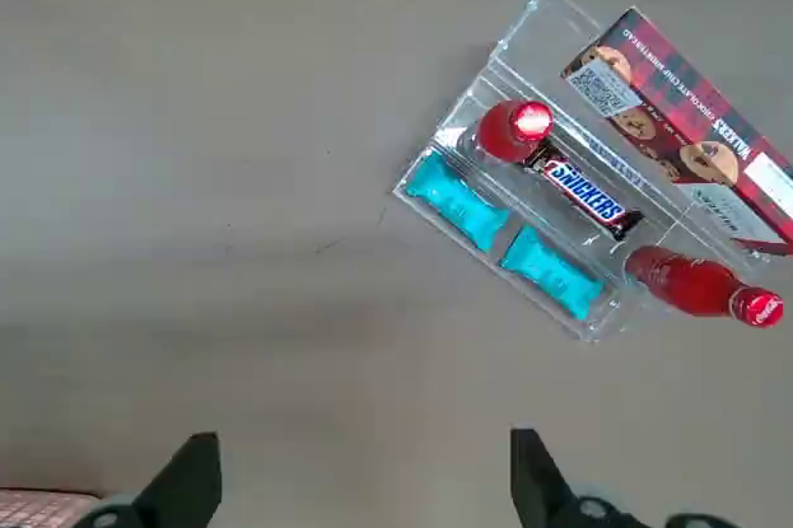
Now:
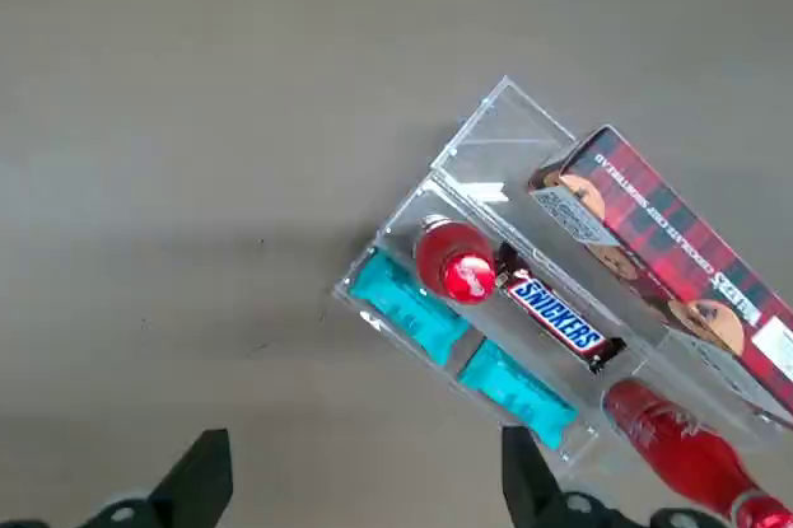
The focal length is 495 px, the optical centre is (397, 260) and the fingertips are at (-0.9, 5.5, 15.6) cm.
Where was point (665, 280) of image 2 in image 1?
[677, 127]
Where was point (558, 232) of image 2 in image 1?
[588, 113]
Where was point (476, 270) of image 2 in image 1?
[536, 124]
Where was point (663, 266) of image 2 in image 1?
[677, 115]
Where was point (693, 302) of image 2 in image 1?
[699, 142]
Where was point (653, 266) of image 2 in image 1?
[669, 116]
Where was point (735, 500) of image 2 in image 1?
[730, 297]
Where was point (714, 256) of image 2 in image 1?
[715, 106]
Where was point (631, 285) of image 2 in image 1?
[649, 147]
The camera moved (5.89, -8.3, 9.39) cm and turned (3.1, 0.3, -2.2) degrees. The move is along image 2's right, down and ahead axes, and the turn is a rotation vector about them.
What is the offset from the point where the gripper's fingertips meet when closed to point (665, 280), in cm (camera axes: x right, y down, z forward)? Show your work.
Match in image 1: (677, 127)
Lens distortion: small
Without the rotation = (677, 127) rotated by (-3.1, -0.3, 2.2) degrees = (674, 166)
Parallax in y = 166 - 280 = -114 px
Pixels from centre = 166 - 260 = -94 px
Depth = (focal length * move down - pixels from centre * move ahead) / parallax = (495 * (-8.3) - (-94) * 9.39) / (-114) = (-4108.5 - (-882.66)) / (-114) = -3225.84 / (-114) = 28.3 cm
Right of the camera ~ 15.5 cm
Down from the camera ~ 1.2 cm
From the fingertips = (right, down, depth) - fingertips = (15.5, 1.2, 28.3) - (-0.9, 5.5, 15.6) = (16.4, -4.3, 12.7) cm
Is that point where the fingertips would close? no
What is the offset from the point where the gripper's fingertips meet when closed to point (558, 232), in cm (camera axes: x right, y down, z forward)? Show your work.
Match in image 1: (588, 113)
Lens distortion: small
Without the rotation = (588, 113) rotated by (-3.1, -0.3, 2.2) degrees = (587, 149)
Parallax in y = 149 - 232 = -83 px
Pixels from centre = 149 - 260 = -111 px
Depth = (focal length * move down - pixels from centre * move ahead) / parallax = (495 * (-8.3) - (-111) * 9.39) / (-83) = (-4108.5 - (-1042.29)) / (-83) = -3066.21 / (-83) = 36.9 cm
Right of the camera = (x - centre x) * depth / focal length = (558 - 397) * 36.9 / 495 = 12.0 cm
Down from the camera = (y - centre y) * depth / focal length = (232 - 260) * 36.9 / 495 = -2.1 cm
From the fingertips = (right, down, depth) - fingertips = (12.0, -2.1, 36.9) - (-0.9, 5.5, 15.6) = (12.9, -7.6, 21.3) cm
Is that point where the fingertips would close? no
